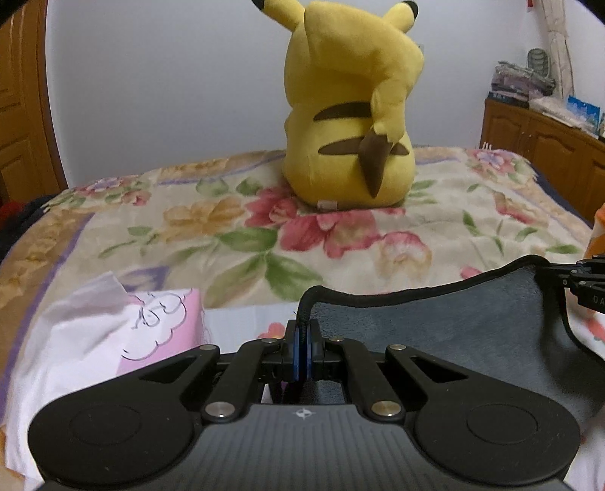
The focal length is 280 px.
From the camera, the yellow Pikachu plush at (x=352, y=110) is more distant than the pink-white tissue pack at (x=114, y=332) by 23.7 cm.
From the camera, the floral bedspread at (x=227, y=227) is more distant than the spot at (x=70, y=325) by 29.1 cm.
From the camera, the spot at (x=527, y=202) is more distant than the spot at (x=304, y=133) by 11.6 cm.
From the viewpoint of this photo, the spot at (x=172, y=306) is 17.3 cm away.
